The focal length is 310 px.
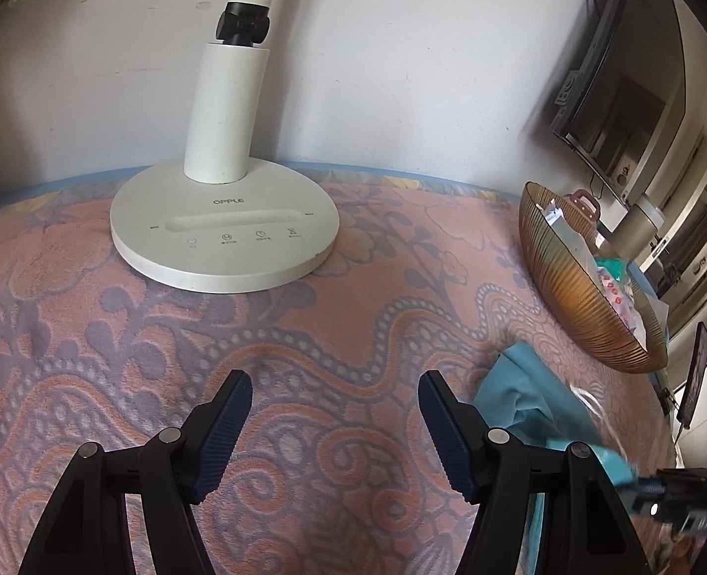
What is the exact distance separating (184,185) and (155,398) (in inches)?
6.51

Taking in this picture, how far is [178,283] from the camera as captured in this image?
144 mm

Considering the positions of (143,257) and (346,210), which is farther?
(346,210)

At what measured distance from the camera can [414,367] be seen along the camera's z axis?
0.561 feet

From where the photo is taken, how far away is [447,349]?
189 mm

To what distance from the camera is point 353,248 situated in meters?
0.22

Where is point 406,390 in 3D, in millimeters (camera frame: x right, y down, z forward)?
(30, 56, 159)

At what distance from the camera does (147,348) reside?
11.7cm

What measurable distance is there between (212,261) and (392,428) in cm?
13.1

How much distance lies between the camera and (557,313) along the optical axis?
0.903 feet

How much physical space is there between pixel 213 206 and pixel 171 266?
64mm

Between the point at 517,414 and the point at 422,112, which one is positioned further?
the point at 422,112

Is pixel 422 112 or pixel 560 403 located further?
pixel 422 112

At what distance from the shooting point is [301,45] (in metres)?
0.21

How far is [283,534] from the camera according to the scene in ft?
0.29

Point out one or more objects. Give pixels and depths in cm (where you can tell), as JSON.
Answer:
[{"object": "bowl", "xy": [580, 302], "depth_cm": 24.6}, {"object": "bag", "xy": [520, 396]}]

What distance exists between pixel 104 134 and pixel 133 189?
0.09 m

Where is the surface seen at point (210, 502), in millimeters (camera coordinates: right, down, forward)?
(-55, 85, 88)
